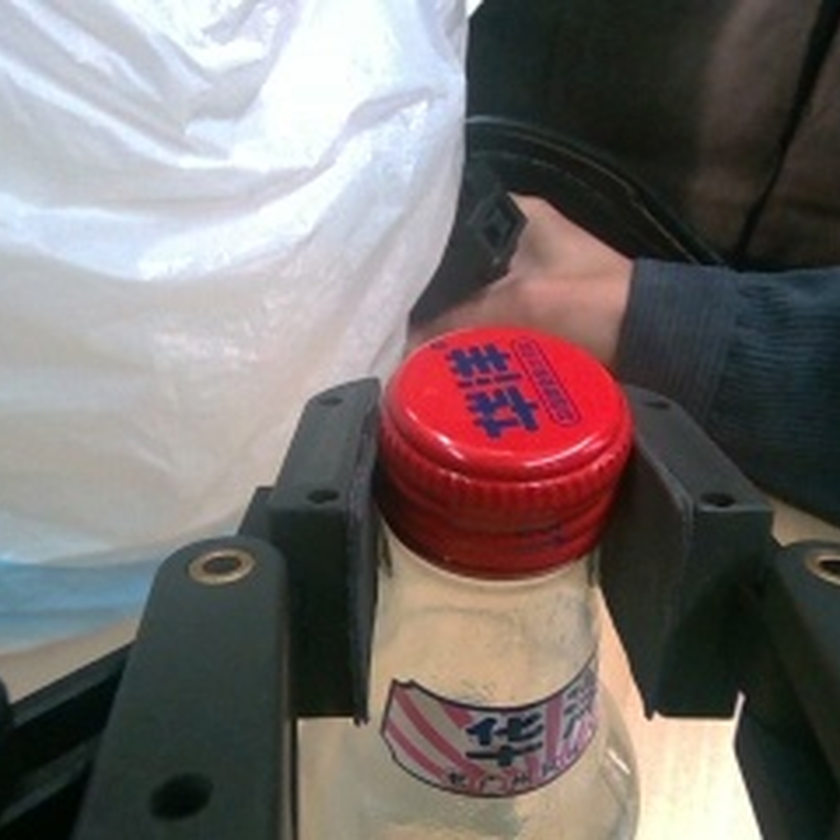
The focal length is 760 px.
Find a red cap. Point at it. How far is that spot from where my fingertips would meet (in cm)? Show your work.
Where the fingertips would meet: pixel (485, 464), depth ≈ 11.2 cm
Red cap: pixel (505, 421), depth ≈ 8.8 cm
Forward = object depth − fingertip depth = 8.8 − 11.2 = -2.4 cm
Right of the fingertips ≈ 0.0 cm
Down from the fingertips ≈ -0.6 cm
Total distance = √(forward² + right² + down²) = √((-2.4)² + 0.0² + (-0.6)²) = 2.5 cm
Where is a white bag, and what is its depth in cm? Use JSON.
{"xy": [64, 222], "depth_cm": 12.1}
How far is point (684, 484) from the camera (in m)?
0.081
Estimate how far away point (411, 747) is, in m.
0.095
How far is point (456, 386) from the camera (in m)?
0.094
